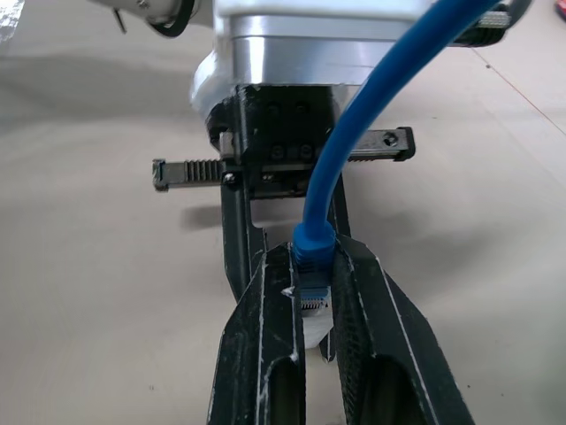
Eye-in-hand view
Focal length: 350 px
Taking depth into account, the point at [278, 73] and the point at [38, 160] are 15.7 centimetres apart.
Given the point at [264, 158] and the point at [84, 243], the farther one from the lens is the point at [84, 243].
The point at [122, 364] and the point at [264, 158] are 9.3 centimetres apart.
Along the camera's viewing axis, the point at [122, 364] is 12.9 centimetres out.
The scene depth at the point at [95, 212] is 16.6 centimetres.
Between the point at [278, 73] and the point at [350, 147], the one lying at greater depth is the point at [278, 73].
Relative to the camera, the point at [38, 160] sits at a depth of 18.1 centimetres.
As the crow flies, the point at [95, 212] to the point at [84, 243] is 1.7 centimetres.
